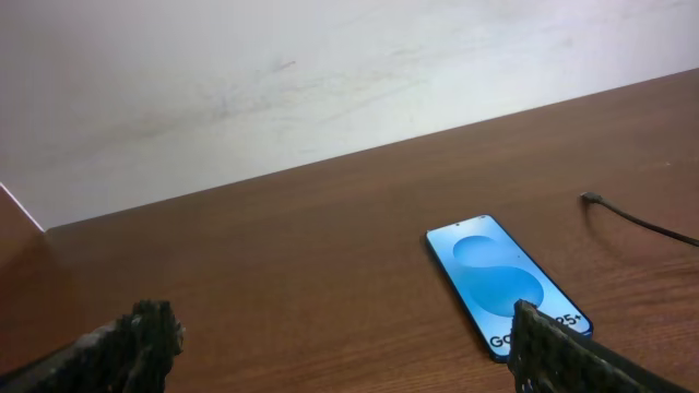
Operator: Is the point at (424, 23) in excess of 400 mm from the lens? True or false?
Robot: True
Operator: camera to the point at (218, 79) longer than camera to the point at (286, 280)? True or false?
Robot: True
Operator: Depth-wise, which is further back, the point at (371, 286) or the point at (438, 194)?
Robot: The point at (438, 194)
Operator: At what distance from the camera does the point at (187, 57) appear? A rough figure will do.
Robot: 534 mm
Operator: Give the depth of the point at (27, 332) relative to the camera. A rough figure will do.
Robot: 402 mm
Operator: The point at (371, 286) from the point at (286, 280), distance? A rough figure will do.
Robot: 96 mm
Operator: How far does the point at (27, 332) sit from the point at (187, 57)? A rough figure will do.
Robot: 408 mm
